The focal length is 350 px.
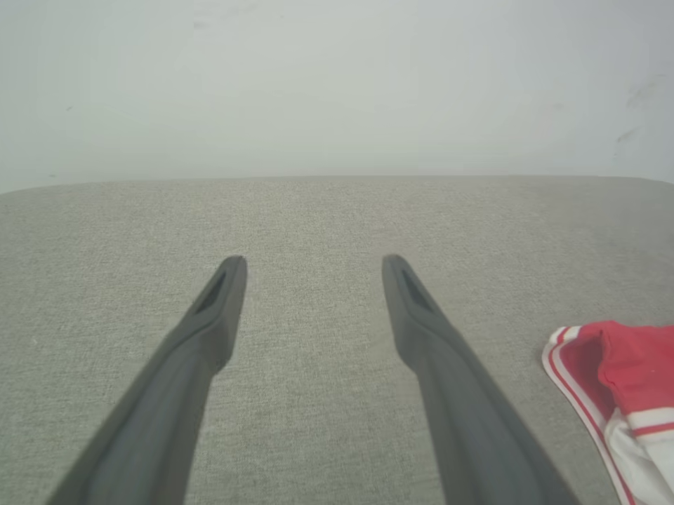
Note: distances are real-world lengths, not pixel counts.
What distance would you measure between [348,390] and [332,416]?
0.020m

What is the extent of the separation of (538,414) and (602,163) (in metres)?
0.768

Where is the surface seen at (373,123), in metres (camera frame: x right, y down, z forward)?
(0.065, -0.228, 0.597)

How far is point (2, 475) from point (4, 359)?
3.11 inches

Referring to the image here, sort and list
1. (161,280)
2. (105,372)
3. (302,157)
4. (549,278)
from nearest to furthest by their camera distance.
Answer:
(105,372) < (161,280) < (549,278) < (302,157)

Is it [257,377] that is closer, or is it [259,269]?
[257,377]

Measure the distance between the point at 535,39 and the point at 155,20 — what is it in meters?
0.597

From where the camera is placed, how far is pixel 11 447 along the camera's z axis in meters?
0.170

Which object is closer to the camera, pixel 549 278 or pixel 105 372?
pixel 105 372

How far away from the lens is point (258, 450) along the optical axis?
0.184 metres

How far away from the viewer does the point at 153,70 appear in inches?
19.02

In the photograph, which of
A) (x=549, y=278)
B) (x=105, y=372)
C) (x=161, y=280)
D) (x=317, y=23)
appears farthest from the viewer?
(x=317, y=23)

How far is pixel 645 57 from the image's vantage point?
0.615 m

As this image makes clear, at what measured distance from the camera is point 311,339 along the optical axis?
24.0 cm

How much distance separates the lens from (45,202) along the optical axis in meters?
0.368

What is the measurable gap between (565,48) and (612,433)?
25.24 inches

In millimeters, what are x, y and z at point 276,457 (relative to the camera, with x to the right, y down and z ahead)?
(-32, 109, 183)

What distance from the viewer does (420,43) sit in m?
0.531

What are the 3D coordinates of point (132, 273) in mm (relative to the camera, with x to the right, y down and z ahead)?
(-167, 18, 274)

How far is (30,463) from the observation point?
6.53 inches

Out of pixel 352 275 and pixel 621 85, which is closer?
pixel 352 275

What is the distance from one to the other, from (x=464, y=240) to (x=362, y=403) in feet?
0.672

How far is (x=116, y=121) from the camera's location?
0.516 meters
